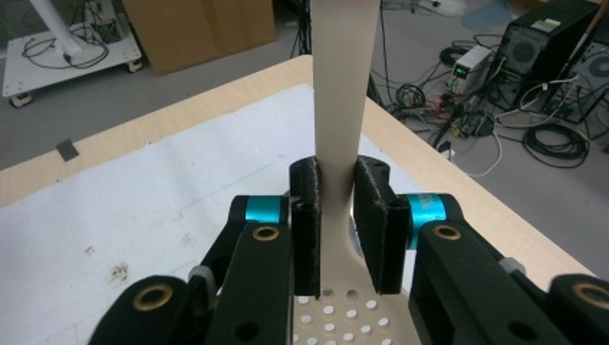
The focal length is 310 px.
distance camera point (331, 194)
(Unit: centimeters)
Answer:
About 10.5 cm.
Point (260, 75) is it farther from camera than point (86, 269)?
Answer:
Yes.
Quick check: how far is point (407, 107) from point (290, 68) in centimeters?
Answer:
About 104.4 cm.
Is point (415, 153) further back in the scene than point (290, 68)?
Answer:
No.
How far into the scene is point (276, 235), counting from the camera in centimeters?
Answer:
About 6.8 cm.
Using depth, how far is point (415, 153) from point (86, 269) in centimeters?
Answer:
About 41.1 cm.
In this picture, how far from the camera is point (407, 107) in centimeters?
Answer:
About 147.8 cm.
